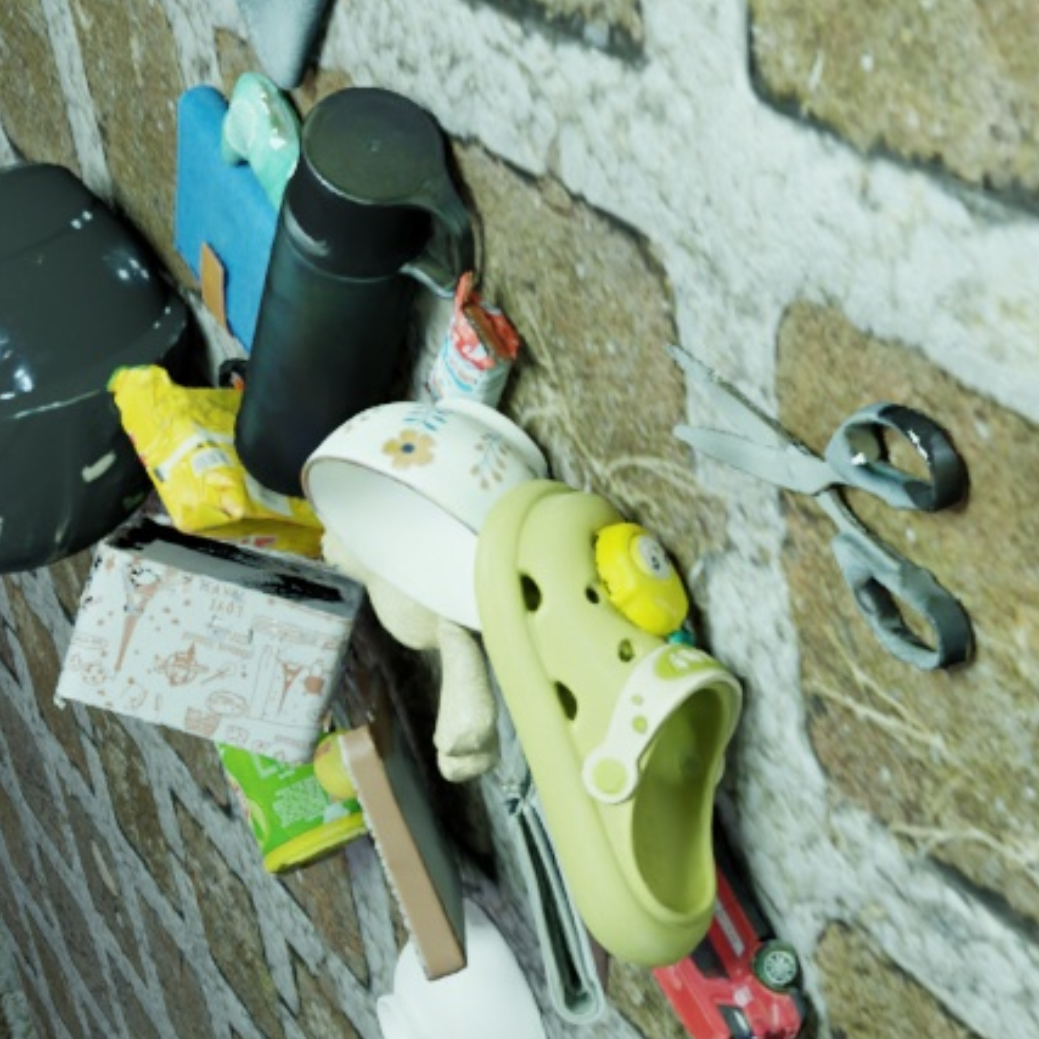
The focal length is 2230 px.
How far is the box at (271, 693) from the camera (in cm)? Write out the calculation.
Edges: (76, 616), (463, 911)
Physical size across the line of sight ≈ 24.6 cm
Size in the image = √((463 - 76)² + (911 - 616)²) = 487 px
Distance from the camera = focal length · physical size / size in the image = 2230 · 24.6 / 487 = 112.6 cm
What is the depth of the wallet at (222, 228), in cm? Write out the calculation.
Edges: (225, 99), (225, 327)
Physical size across the line of sight ≈ 11.6 cm
Size in the image = 327 - 99 = 228 px
Distance from the camera = focal length · physical size / size in the image = 2230 · 11.6 / 228 = 113.5 cm
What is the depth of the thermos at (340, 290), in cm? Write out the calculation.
Edges: (384, 89), (298, 495)
Physical size across the line of sight ≈ 18.5 cm
Size in the image = √((384 - 298)² + (495 - 89)²) = 415 px
Distance from the camera = focal length · physical size / size in the image = 2230 · 18.5 / 415 = 99.4 cm
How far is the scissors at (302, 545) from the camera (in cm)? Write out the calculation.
Edges: (244, 475), (344, 680)
Physical size across the line of sight ≈ 13.2 cm
Size in the image = √((344 - 244)² + (680 - 475)²) = 228 px
Distance from the camera = focal length · physical size / size in the image = 2230 · 13.2 / 228 = 129.1 cm
